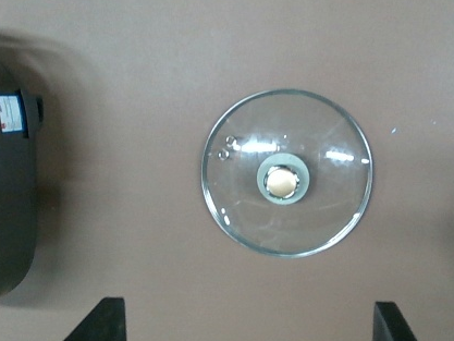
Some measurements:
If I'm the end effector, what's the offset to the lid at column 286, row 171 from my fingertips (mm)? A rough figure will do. right by 23 mm, then up by 20 mm, then forward by 382 mm
